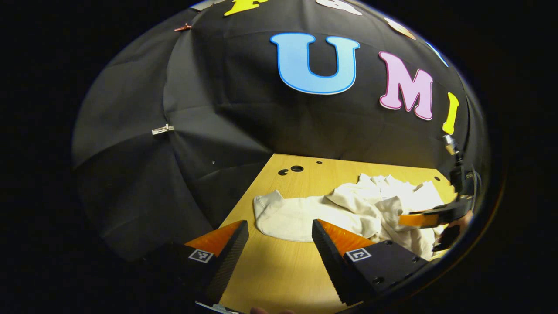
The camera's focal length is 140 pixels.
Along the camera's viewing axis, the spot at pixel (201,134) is 0.525 m out.
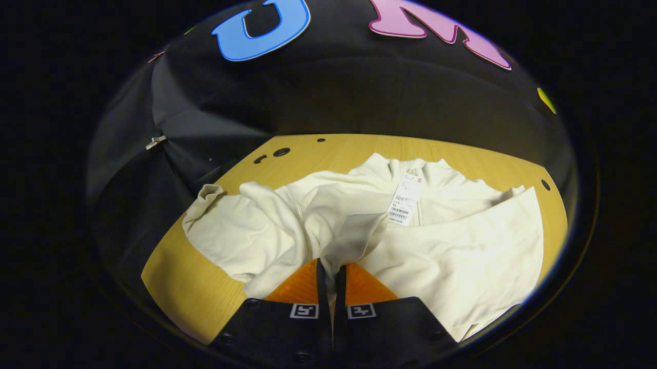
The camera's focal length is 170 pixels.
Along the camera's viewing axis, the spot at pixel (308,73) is 0.297 m out.
